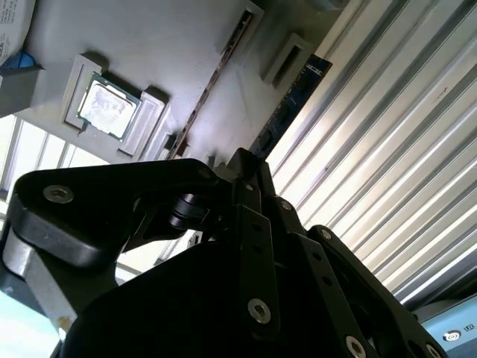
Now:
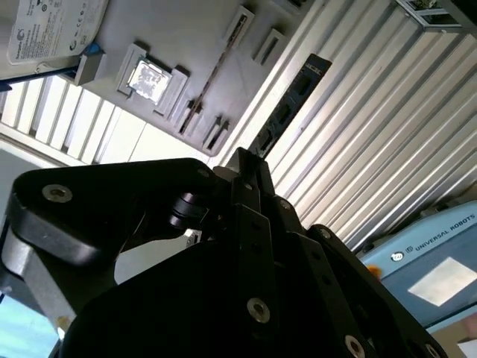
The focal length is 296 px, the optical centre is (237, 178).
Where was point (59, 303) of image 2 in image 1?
on the gripper
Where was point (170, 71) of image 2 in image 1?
[138, 96]
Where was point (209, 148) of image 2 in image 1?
hidden
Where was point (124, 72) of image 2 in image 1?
[71, 97]
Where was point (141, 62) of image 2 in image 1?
[94, 82]
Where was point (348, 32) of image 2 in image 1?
[403, 37]
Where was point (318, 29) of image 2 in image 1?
[359, 33]
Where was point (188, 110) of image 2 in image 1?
[167, 150]
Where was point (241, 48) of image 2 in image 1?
[244, 62]
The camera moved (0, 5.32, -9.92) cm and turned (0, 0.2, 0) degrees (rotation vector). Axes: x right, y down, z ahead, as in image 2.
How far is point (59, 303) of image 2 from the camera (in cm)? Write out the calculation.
Match in image 1: it moves with the camera, so can't triangulate
Estimated depth: about 6.3 cm
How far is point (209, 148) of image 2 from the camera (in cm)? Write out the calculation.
Match in image 1: hidden, so can't triangulate
Estimated depth: about 33.6 cm
